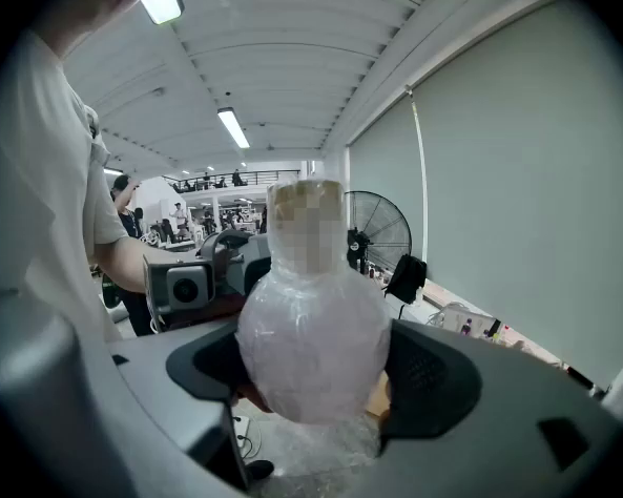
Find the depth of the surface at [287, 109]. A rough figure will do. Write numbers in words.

two hundred seven centimetres

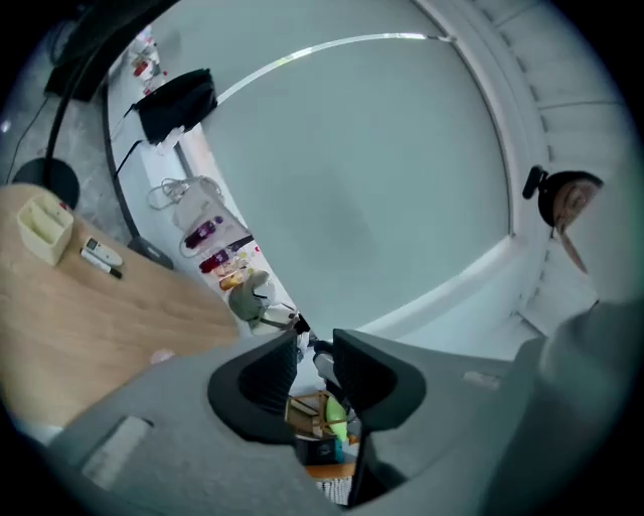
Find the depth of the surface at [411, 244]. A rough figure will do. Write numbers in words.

eighty-seven centimetres

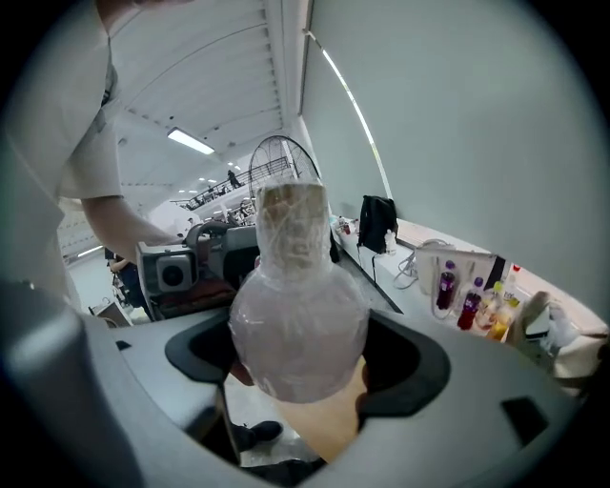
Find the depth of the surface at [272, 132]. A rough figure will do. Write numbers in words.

three hundred forty centimetres

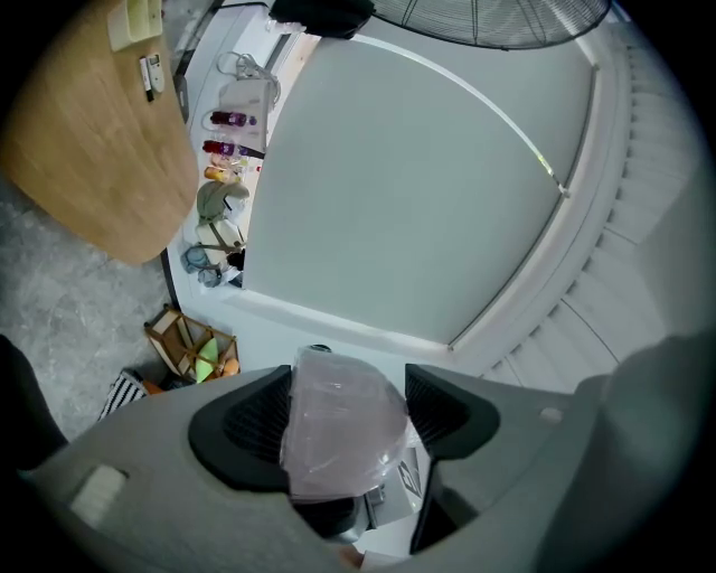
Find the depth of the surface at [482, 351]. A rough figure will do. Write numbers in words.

one hundred thirty-three centimetres

